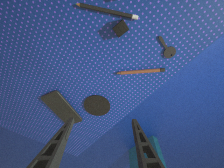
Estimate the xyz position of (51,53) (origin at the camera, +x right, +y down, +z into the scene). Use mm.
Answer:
(-150, -77, 266)

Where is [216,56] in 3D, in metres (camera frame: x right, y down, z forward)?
(0.919, -0.238, 0.944)

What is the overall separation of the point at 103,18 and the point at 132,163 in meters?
1.88

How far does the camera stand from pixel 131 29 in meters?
0.23

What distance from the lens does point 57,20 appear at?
228mm

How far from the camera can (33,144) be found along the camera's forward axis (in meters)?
1.83

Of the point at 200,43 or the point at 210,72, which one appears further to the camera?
the point at 210,72

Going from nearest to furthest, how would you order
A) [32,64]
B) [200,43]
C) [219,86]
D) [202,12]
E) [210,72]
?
[202,12]
[200,43]
[32,64]
[210,72]
[219,86]

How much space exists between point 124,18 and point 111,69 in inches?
4.57

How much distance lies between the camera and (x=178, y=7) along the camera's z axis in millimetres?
207

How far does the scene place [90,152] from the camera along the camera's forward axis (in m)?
1.88

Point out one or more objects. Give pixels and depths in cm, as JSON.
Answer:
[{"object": "coaster", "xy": [97, 105], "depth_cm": 34.1}, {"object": "pen", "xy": [141, 71], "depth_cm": 26.9}, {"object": "phone", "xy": [61, 106], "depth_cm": 34.6}, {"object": "key", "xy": [167, 49], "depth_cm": 24.4}, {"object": "pencil", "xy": [107, 11], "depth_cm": 21.0}, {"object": "block", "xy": [120, 28], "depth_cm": 21.5}]

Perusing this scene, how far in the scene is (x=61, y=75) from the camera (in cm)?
29.7

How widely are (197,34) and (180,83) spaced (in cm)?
101.3

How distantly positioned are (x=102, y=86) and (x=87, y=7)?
0.606 feet

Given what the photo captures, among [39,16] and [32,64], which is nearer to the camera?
[39,16]

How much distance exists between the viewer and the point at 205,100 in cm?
119.1

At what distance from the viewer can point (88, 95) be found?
32.7cm
